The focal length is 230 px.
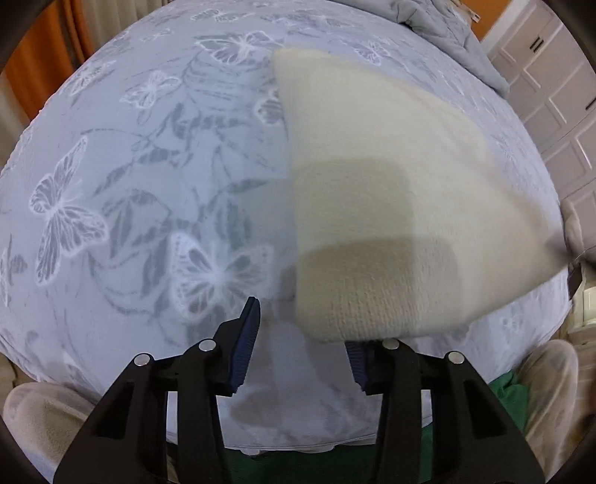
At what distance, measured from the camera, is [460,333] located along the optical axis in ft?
0.527

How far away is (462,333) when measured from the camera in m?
0.161

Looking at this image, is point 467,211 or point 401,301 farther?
point 467,211

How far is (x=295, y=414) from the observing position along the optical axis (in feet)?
0.386

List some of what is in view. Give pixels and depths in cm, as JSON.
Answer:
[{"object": "butterfly-print bedspread", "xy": [130, 186], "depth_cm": 13.5}]

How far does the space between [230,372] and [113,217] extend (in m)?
0.142

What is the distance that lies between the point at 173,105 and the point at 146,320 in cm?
18.7

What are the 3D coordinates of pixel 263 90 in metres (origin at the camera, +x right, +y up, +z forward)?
(-0.034, 0.153, 0.194)

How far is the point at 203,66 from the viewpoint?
19.2 centimetres

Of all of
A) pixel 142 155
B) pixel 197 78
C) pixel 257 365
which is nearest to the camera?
pixel 257 365

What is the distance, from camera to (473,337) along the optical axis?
16.3 centimetres

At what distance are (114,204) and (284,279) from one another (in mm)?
138

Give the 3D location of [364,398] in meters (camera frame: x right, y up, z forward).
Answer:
(0.047, -0.110, 0.130)

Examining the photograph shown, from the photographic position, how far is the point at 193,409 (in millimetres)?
42

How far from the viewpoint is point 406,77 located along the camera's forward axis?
0.299 m

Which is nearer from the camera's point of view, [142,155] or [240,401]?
[240,401]

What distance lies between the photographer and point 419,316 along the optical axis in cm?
7.6

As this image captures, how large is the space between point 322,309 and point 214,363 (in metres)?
0.042
